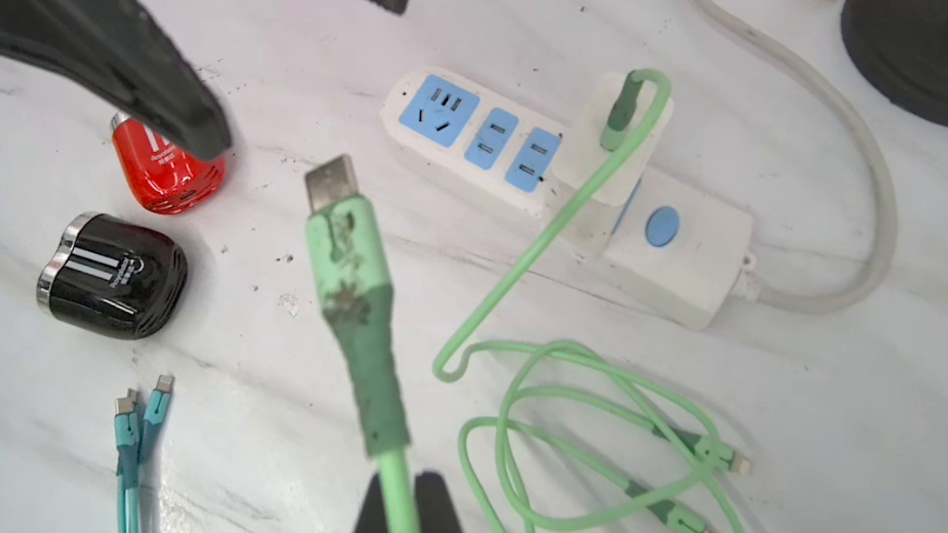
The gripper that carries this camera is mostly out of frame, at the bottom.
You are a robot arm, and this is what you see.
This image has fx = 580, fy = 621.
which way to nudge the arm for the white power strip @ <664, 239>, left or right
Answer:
Hmm, right.
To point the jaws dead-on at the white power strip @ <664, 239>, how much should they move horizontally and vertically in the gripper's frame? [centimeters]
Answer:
You'd move 11.7 centimeters to the right and 5.3 centimeters down.
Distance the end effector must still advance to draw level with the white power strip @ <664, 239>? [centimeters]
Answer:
Around 16.7 centimeters to go.
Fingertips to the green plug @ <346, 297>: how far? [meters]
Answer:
It's 0.041 meters.
